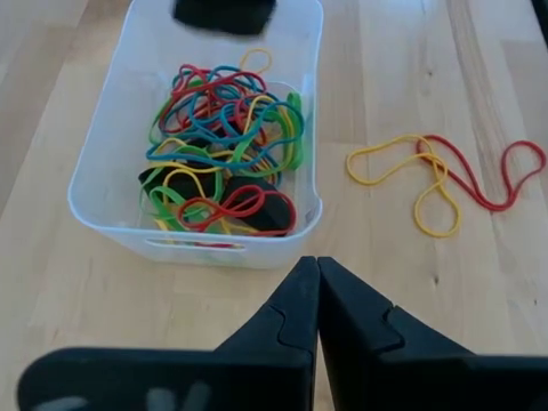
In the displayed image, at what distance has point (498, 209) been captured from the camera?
0.946 feet

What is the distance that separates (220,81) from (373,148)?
0.460 feet

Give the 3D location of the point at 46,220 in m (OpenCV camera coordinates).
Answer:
(-0.172, 0.012, 0.276)

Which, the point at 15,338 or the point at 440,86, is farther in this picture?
the point at 440,86

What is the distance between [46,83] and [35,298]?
198 mm

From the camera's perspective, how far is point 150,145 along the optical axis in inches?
12.02

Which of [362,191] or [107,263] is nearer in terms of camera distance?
[107,263]

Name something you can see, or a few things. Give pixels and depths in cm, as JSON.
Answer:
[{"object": "bin", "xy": [196, 217], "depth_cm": 26.0}]

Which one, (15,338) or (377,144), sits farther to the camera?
(377,144)

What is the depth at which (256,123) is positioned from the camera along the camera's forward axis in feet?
0.902

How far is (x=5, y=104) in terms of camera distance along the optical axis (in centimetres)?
32.2

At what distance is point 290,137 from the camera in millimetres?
298

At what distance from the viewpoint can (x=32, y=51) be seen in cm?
35.0

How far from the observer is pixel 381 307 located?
73 millimetres

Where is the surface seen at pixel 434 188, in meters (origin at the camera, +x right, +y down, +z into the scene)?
(0.129, -0.013, 0.297)

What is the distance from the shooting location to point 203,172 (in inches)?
10.37

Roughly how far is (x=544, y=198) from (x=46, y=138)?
1.352 feet

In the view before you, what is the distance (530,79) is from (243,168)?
11.66 inches
